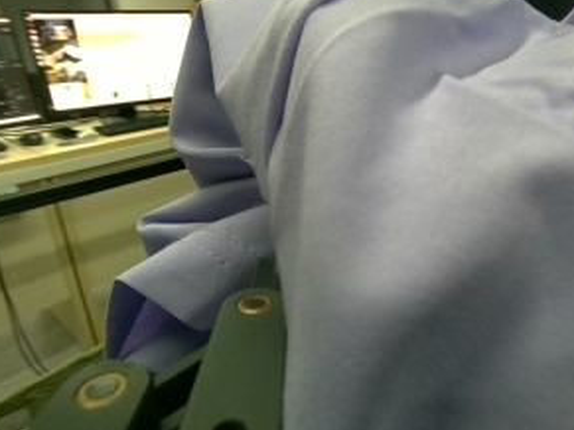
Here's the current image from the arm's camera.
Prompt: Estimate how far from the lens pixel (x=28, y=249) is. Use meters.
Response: 1.36

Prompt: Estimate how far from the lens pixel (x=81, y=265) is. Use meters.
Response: 1.50

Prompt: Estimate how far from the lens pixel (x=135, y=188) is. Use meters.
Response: 1.53

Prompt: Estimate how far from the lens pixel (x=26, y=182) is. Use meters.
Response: 1.20

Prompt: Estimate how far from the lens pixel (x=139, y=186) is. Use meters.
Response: 1.54

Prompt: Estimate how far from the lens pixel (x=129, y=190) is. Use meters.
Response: 1.52

